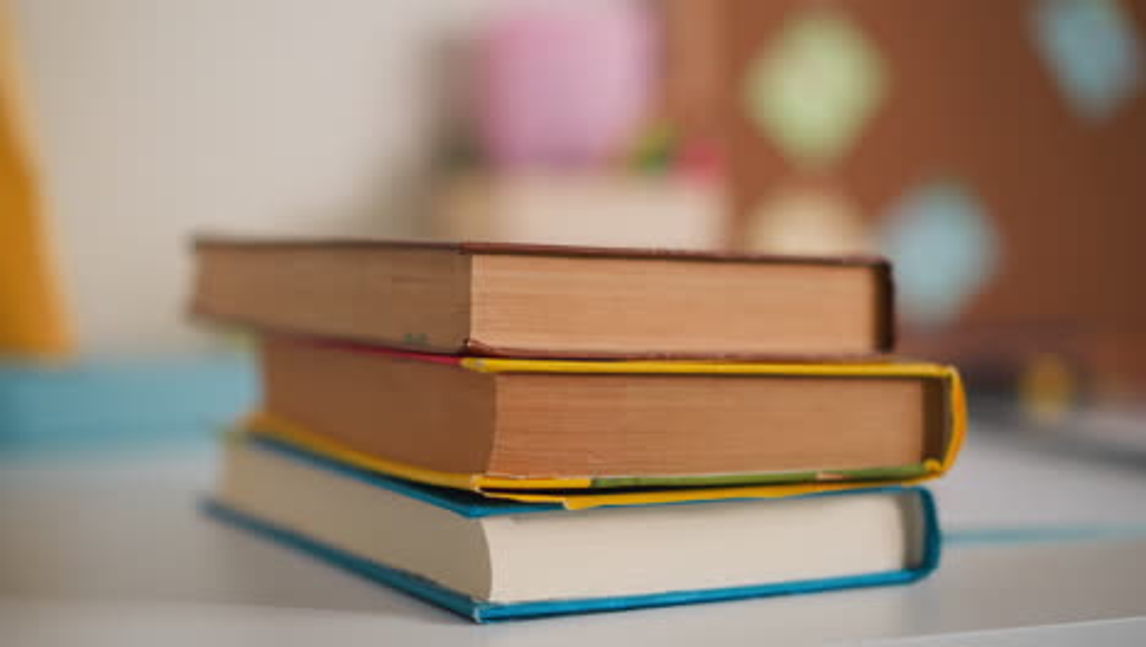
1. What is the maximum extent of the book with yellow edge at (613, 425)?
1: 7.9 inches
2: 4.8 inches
1: 7.9 inches
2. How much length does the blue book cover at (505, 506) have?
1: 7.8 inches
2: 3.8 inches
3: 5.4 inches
1: 7.8 inches
